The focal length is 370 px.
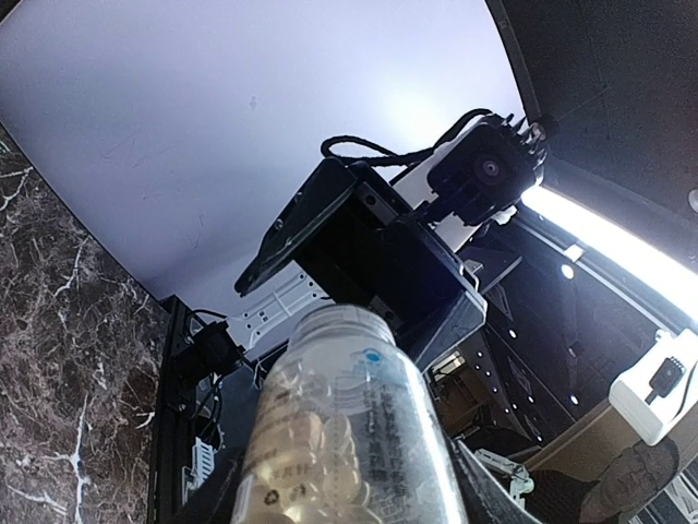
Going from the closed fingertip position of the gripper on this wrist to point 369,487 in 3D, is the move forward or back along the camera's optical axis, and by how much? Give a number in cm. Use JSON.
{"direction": "back", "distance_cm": 3.7}

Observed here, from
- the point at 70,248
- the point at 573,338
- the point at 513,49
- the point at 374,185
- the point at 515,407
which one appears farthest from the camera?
the point at 515,407

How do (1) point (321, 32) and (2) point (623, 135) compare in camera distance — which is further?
(2) point (623, 135)

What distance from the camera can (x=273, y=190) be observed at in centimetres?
74.6

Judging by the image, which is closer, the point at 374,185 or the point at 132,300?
the point at 374,185

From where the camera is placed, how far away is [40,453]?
271mm

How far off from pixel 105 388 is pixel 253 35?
2.068 ft

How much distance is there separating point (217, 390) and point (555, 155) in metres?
3.152

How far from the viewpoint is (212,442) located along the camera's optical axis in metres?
0.573

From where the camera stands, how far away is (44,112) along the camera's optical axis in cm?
52.0

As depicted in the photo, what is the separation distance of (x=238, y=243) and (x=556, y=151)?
2970mm

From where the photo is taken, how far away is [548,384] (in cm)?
495.1

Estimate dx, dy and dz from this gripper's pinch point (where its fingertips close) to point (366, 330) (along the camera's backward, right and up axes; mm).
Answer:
(-23, 6, 33)

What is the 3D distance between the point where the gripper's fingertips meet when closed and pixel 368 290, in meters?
0.132

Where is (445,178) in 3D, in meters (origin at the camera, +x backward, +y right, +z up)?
(-0.169, 0.050, 0.040)

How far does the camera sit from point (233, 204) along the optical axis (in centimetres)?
73.5

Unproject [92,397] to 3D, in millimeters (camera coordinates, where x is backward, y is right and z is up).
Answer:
(-396, -325, -176)

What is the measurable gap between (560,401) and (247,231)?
5.856 metres

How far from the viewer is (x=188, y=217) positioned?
2.361 ft

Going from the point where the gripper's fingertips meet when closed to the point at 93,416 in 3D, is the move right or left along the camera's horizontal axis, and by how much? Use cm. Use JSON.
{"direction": "left", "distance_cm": 31.6}

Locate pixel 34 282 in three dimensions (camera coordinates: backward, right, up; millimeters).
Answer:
(-401, -425, -26)

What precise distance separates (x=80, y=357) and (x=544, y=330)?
539.1cm

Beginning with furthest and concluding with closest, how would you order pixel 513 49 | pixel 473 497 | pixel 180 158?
pixel 513 49, pixel 180 158, pixel 473 497

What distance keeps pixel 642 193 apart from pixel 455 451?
10.926 feet

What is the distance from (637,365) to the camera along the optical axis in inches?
15.63

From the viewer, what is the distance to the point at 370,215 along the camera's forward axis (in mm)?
207

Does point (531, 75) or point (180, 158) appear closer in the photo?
point (180, 158)
